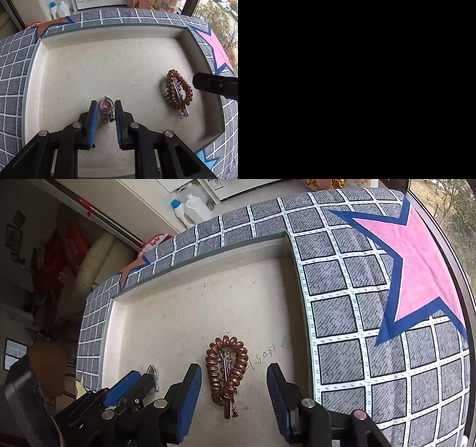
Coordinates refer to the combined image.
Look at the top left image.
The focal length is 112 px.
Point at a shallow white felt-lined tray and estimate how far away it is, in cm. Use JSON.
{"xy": [105, 30], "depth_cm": 17.8}
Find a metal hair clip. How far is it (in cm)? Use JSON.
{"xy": [182, 110], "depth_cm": 12.6}
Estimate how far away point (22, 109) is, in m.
0.12
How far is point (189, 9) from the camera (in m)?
0.71
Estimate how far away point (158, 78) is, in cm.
15.9
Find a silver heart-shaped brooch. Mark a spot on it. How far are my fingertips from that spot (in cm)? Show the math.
Where the fingertips would meet: pixel (106, 104), depth ≈ 13.1 cm
Silver heart-shaped brooch: pixel (107, 108), depth ≈ 13.7 cm
Ahead = object depth - fingertip depth = 13.7 - 13.1 = 0.6 cm
Right of the fingertips ≈ 0.1 cm
Down from the fingertips ≈ 0.7 cm
Total distance = sqrt(ahead^2 + right^2 + down^2) = sqrt(0.6^2 + 0.1^2 + 0.7^2) = 0.9 cm
